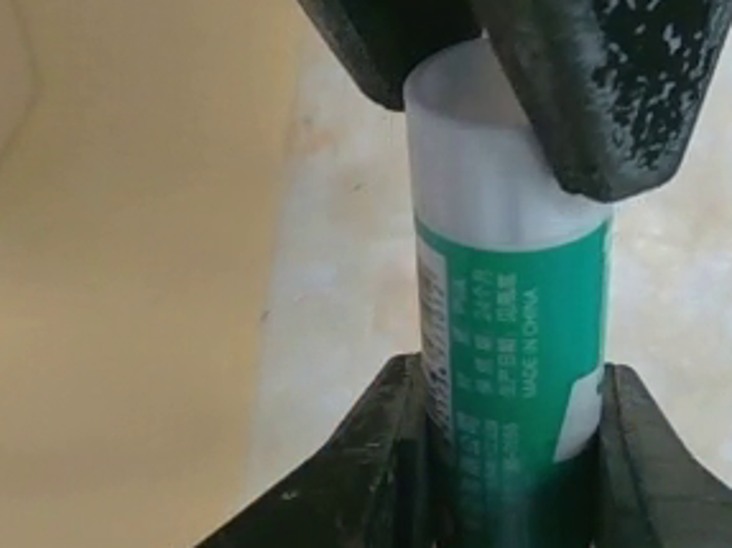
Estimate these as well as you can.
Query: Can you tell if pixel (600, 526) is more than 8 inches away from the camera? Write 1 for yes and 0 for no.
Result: 0
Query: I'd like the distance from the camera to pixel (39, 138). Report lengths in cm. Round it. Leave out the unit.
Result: 24
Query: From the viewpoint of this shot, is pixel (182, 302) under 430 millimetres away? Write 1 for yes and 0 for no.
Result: 1
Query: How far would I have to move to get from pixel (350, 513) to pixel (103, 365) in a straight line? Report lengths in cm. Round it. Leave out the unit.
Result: 16
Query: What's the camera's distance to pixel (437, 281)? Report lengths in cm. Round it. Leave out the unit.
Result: 11
